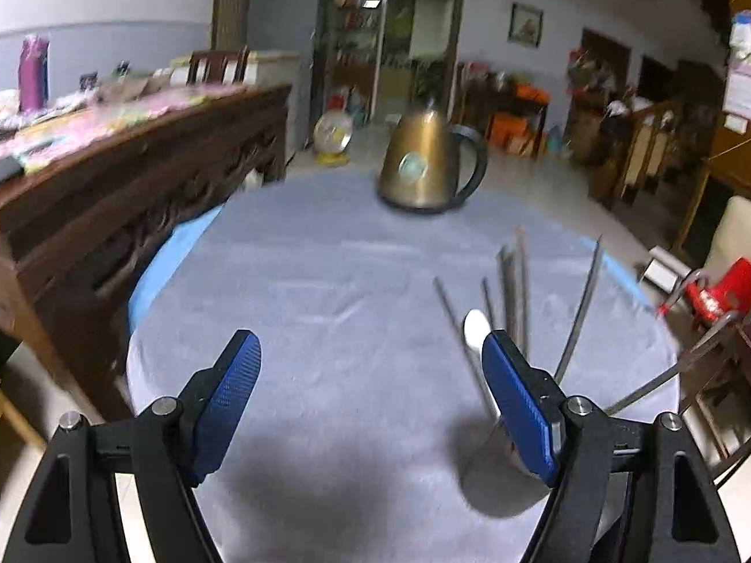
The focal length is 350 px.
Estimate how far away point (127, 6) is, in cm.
120.2
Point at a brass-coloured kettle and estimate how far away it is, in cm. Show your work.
Location: (418, 178)
Endpoints: (387, 148), (481, 180)
Size in the image = sqrt((481 - 387)**2 + (180 - 148)**2) = 99 px
Physical size ~ 19.9 cm
Distance = focal length * physical size / size in the image = 350 * 19.9 / 99 = 70.4 cm
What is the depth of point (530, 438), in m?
0.068
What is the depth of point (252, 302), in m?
0.418
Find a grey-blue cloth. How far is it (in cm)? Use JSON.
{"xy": [335, 489], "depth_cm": 23.2}
